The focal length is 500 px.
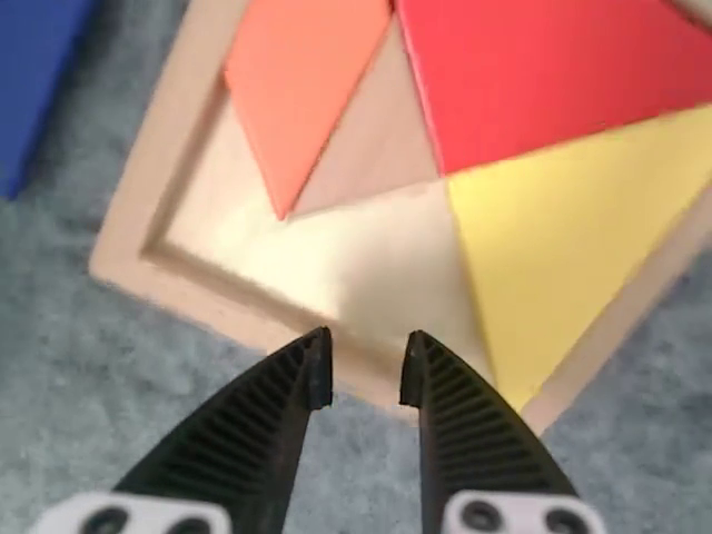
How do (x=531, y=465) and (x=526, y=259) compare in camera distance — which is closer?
(x=531, y=465)

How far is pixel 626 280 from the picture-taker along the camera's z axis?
131 millimetres

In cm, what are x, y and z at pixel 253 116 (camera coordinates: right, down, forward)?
(-2.6, -3.5, 11.6)

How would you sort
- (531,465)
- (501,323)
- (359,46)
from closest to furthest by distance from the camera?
(531,465), (359,46), (501,323)

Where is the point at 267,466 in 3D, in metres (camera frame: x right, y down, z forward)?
(-0.017, 0.034, 0.085)

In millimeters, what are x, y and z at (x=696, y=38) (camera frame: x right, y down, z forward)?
(73, -51, 111)

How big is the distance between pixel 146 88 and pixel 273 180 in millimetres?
35

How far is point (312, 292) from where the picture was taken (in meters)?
0.133

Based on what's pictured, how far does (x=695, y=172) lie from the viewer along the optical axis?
12.0cm

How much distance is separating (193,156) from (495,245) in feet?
0.254

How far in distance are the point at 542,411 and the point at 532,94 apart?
3.42 inches

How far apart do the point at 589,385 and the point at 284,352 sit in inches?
3.43

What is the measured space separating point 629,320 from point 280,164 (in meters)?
0.100

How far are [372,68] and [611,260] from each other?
76 mm

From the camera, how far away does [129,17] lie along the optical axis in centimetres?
11.0

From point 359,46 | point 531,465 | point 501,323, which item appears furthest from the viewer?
point 501,323

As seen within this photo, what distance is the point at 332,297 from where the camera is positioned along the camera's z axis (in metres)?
0.133

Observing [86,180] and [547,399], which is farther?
[547,399]

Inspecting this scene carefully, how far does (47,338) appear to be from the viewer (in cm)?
13.7

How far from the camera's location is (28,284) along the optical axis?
0.132 meters

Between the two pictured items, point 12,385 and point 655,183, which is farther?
point 12,385

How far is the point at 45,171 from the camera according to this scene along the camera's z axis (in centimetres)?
12.2

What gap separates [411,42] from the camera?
11.1 centimetres
